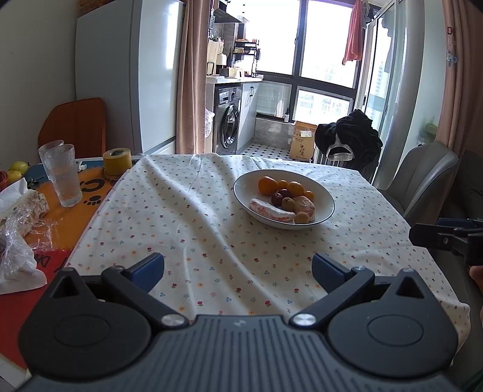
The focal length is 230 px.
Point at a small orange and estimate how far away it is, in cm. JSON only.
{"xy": [267, 185], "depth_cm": 47.8}
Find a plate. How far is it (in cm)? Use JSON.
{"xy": [245, 188], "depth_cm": 47.5}
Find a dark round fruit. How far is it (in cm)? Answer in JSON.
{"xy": [277, 197], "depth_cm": 45.4}
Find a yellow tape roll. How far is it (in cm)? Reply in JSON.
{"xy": [118, 162], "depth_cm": 52.1}
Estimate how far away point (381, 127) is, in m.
1.425
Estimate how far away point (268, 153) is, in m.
2.783
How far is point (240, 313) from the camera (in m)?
0.259
